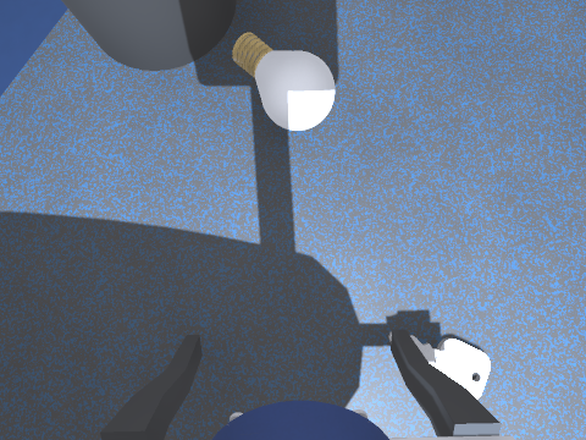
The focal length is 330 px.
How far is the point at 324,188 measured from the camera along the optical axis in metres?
0.17

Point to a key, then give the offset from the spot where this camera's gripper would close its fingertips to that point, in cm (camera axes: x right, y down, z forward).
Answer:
[458, 362], offset (7.4, 0.9, 0.1)

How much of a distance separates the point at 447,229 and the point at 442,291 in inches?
1.23

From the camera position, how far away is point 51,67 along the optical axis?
0.626ft

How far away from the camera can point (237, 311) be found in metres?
0.16

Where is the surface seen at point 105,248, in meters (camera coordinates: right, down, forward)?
(-0.098, 0.015, 0.169)

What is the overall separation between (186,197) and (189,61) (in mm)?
81

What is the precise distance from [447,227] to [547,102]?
91mm

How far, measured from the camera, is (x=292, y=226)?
0.17m

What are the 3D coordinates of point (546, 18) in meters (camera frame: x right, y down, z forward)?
(0.144, -0.114, 0.191)

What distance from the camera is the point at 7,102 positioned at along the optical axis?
187 millimetres

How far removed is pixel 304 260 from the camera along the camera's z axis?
166 mm

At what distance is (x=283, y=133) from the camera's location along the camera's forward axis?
0.18 m

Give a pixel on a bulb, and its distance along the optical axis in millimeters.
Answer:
(287, 82), 147 millimeters

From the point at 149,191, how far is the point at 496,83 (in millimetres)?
198

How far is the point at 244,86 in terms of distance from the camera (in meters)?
0.19
